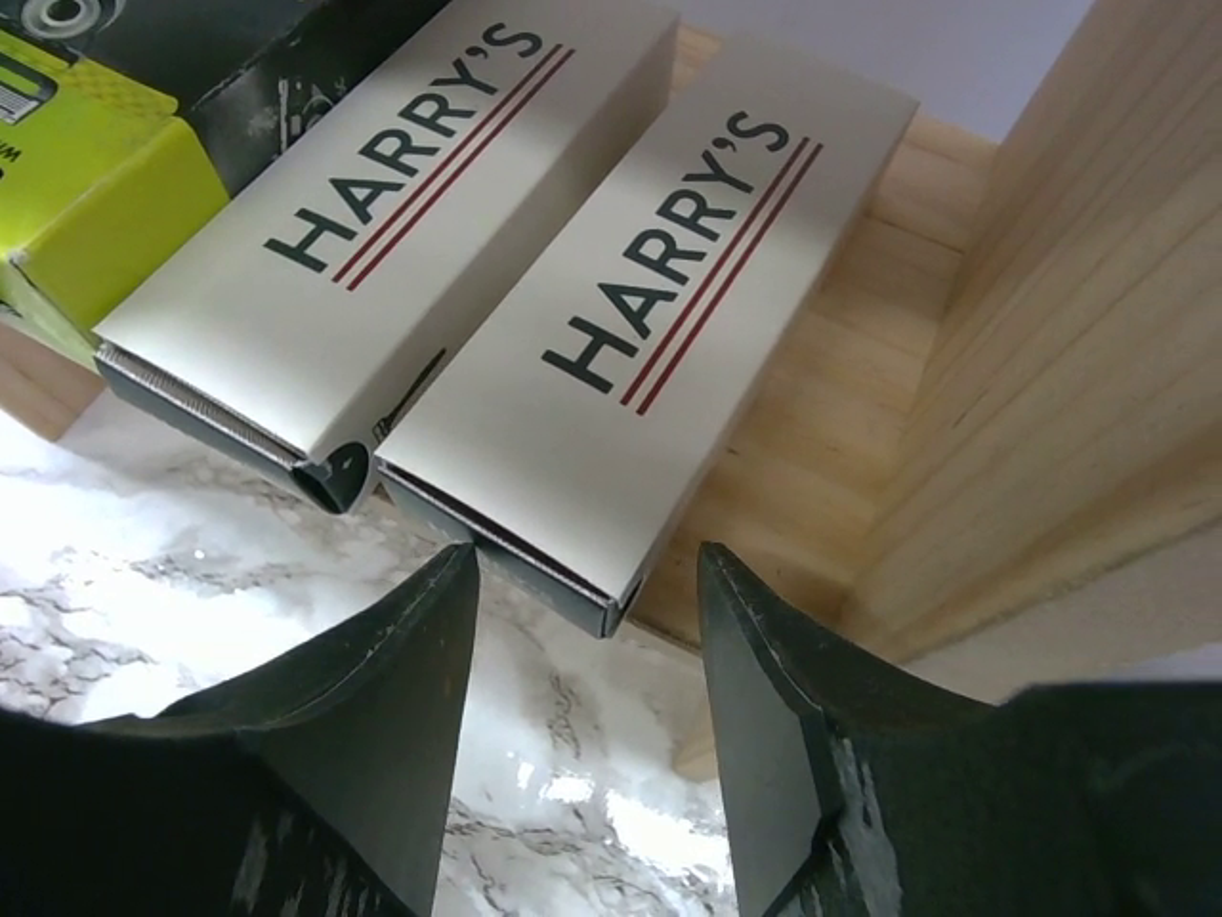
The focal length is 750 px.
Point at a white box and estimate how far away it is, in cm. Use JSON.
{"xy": [562, 444], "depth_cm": 14.8}
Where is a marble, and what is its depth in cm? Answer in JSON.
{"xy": [163, 572], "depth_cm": 37.8}
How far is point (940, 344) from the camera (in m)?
0.197
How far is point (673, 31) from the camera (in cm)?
21.1
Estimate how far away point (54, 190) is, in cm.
14.4
